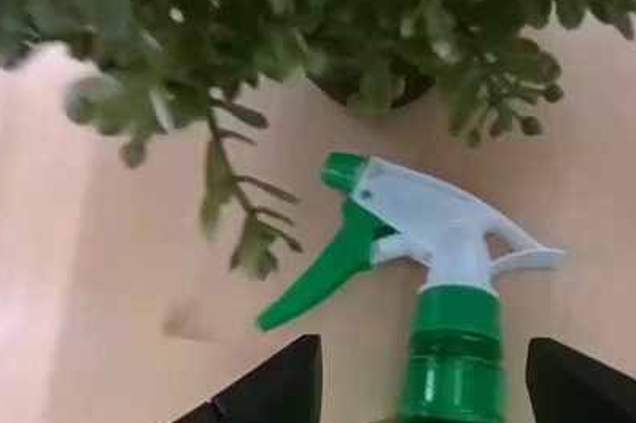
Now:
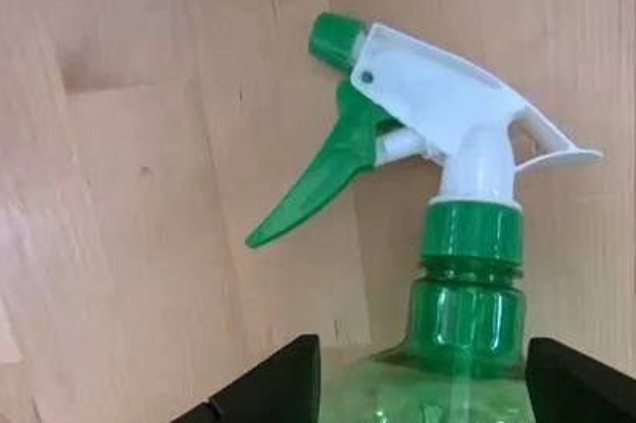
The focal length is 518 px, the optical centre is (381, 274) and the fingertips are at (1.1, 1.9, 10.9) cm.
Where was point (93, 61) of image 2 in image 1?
[191, 317]
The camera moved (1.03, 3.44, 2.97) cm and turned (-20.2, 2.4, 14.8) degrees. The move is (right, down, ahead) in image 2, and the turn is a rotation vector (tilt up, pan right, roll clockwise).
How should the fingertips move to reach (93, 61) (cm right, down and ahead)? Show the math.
Same point in image 1: (191, 317)
Lens distortion: small
Without the rotation = (191, 317) rotated by (20.2, -2.4, -14.8) degrees = (157, 185)
Shift in y = 185 − 61 = 124 px
Pixels from centre = 185 − 274 = -89 px
Depth = (focal length × move down − pixels from centre × move ahead) ÷ shift = (518 × 3.44 − (-89) × 2.97) ÷ 124 = (1781.92 − (-264.33)) ÷ 124 = 2046.25 ÷ 124 = 16.5 cm
Right of the camera ≈ -9.3 cm
Down from the camera ≈ -6.9 cm
Offset = (right, down, depth) − fingertips = (-9.3, -6.9, 16.5) − (1.1, 1.9, 10.9) = (-10.4, -8.8, 5.6) cm
Between the fingers? no
